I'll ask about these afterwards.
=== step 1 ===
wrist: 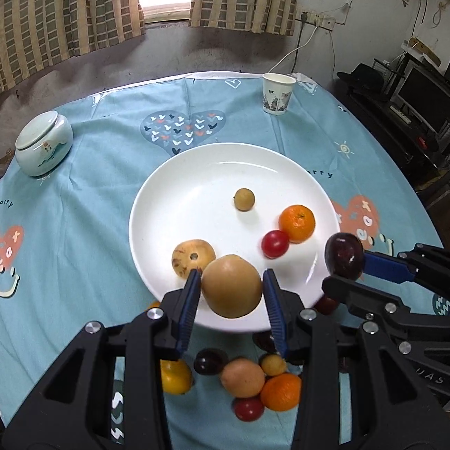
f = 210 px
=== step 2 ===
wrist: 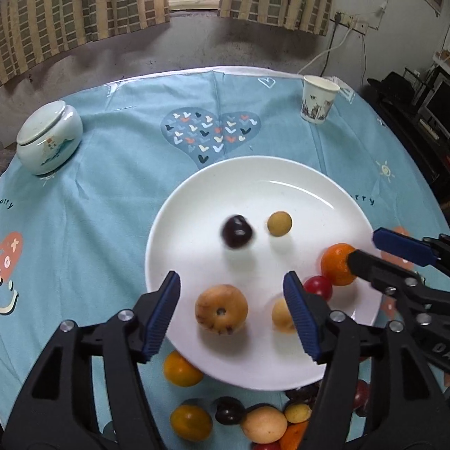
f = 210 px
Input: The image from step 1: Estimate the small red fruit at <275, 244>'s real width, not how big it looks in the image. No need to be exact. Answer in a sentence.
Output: The small red fruit at <275, 244> measures 0.03m across.
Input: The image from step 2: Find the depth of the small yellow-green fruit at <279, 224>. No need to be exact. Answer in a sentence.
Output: The z-distance from the camera to the small yellow-green fruit at <279, 224> is 0.22m.
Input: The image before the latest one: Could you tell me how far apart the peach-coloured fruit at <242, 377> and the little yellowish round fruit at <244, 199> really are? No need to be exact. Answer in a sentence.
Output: The peach-coloured fruit at <242, 377> and the little yellowish round fruit at <244, 199> sit about 0.20m from each other.
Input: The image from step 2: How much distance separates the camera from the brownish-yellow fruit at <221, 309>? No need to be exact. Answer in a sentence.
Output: As far as I can tell, the brownish-yellow fruit at <221, 309> is 0.16m from the camera.
